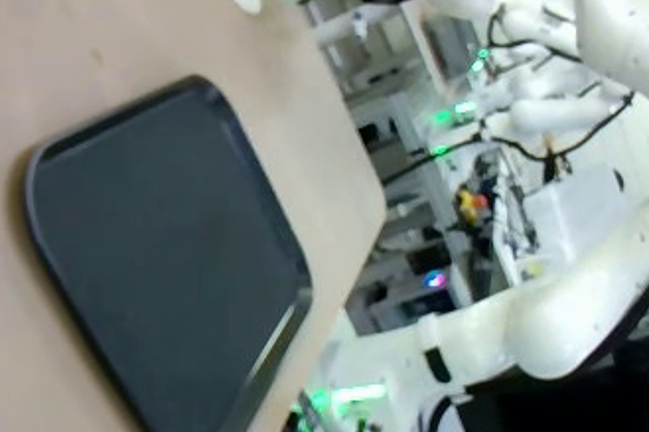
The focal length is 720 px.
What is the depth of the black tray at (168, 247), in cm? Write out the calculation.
True span ≈ 26.3 cm
Edge pixels: (104, 119), (252, 415)
Apparent span = √((252 - 104)² + (415 - 119)²) = 331 px
Depth = focal length · true span / apparent span = 720 · 26.3 / 331 = 57.2 cm
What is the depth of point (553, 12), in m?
2.407
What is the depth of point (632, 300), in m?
0.887
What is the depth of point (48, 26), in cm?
50.0
